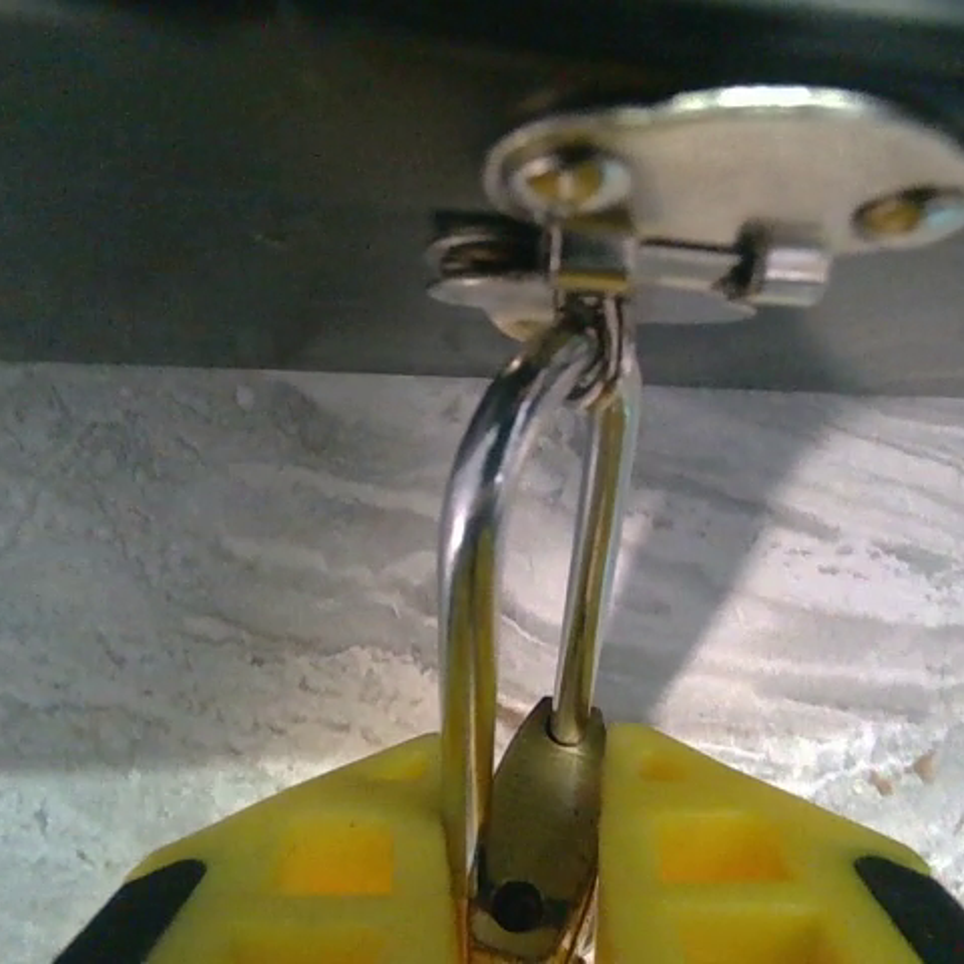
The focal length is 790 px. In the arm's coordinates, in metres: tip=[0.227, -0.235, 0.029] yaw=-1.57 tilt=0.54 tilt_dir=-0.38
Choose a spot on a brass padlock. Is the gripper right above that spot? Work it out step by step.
Brass padlock: pixel (537, 856)
Spot straight below the gripper: (523, 779)
Error right in the image ≈ -0.002 m
Error up in the image ≈ -0.004 m
Image right, in the arm's axes = (cos(yaw), sin(yaw)) = (cos(-1.57), sin(-1.57)) = (0.001, -1.000)
Image up, in the arm's axes = (-sin(yaw), cos(yaw)) = (1.000, 0.001)
Move = error right * image right + error up * image up = -0.002 * (0.001, -1.000) + (-0.004) * (1.000, 0.001) = (-0.004, 0.002) m
Goal = tip + move = (0.227, -0.235) + (-0.004, 0.002) = (0.223, -0.233) m
Length of the move = sqrt((-0.004)^2 + 0.002^2) = 0.004 m
Lined up (within 0.02 m)? 0.004 < 0.02, so yes
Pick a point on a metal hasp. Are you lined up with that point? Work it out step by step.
Metal hasp: pixel (746, 171)
Spot straight below the gripper: (523, 779)
Error right in the image ≈ 0.002 m
Error up in the image ≈ 0.051 m
Image right, in the arm's axes = (cos(yaw), sin(yaw)) = (cos(-1.57), sin(-1.57)) = (0.001, -1.000)
Image up, in the arm's axes = (-sin(yaw), cos(yaw)) = (1.000, 0.001)
Move = error right * image right + error up * image up = 0.002 * (0.001, -1.000) + 0.051 * (1.000, 0.001) = (0.051, -0.002) m
Goal = tip + move = (0.227, -0.235) + (0.051, -0.002) = (0.278, -0.237) m
Length of the move = sqrt(0.051^2 + (-0.002)^2) = 0.051 m
Lined up (within 0.02 m)? 0.051 >= 0.02, so no
